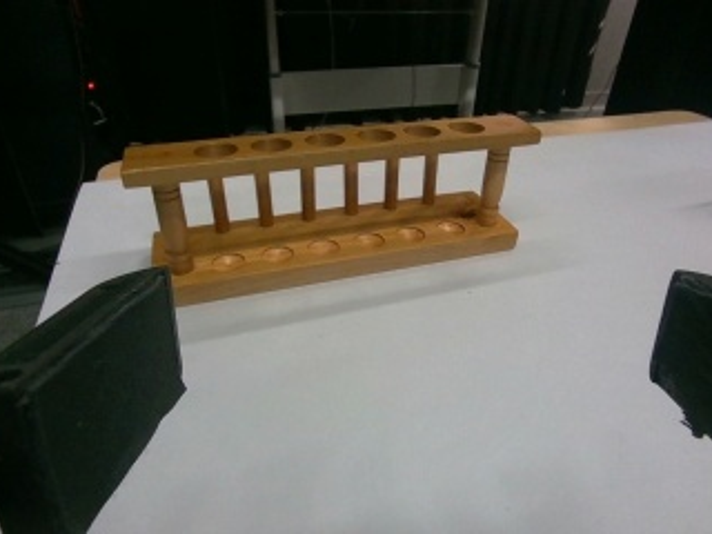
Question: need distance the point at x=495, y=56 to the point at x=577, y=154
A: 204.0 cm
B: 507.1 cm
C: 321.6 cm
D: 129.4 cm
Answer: A

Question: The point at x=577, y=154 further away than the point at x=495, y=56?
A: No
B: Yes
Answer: A

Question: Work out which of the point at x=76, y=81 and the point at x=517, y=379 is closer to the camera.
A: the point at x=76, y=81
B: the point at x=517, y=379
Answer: B

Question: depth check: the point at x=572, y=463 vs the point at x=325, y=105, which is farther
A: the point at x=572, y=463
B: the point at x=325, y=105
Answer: B

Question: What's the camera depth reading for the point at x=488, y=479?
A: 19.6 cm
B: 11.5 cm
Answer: A

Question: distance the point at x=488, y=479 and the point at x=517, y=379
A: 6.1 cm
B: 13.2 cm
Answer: A

